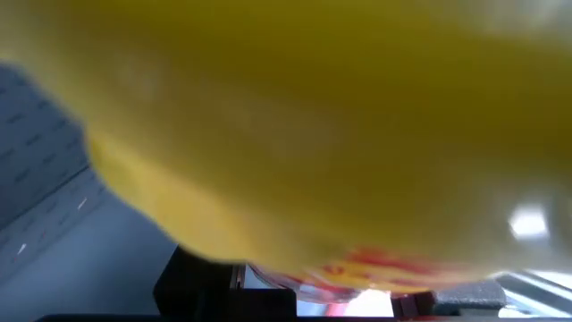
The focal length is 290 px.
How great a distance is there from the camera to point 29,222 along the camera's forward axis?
29.3cm

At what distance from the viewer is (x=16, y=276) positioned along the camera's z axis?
279 mm

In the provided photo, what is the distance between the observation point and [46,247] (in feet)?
0.989

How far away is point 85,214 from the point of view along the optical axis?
1.092 feet

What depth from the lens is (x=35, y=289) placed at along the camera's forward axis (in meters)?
0.279

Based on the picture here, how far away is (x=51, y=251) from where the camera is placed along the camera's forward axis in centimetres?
30.1

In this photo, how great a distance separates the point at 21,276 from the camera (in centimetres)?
28.1

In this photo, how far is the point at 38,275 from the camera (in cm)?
28.6

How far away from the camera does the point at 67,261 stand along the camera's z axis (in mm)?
300
